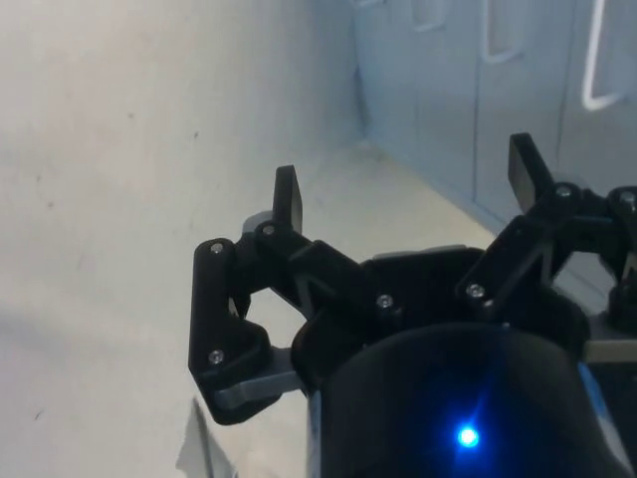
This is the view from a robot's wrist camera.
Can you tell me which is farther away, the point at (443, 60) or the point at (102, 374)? The point at (102, 374).
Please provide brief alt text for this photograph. Open black robotic gripper near a pale wall
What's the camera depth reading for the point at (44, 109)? Estimated at 45.8 centimetres.
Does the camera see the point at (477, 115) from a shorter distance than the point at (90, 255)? Yes.
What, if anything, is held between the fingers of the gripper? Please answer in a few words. Nothing; the gripper is empty.
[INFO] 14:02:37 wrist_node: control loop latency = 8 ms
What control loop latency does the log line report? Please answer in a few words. 8 ms
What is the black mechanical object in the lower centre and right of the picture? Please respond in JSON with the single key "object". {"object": "robotic gripper"}
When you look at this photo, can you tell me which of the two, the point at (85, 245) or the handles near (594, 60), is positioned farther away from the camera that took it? I'd go with the point at (85, 245).
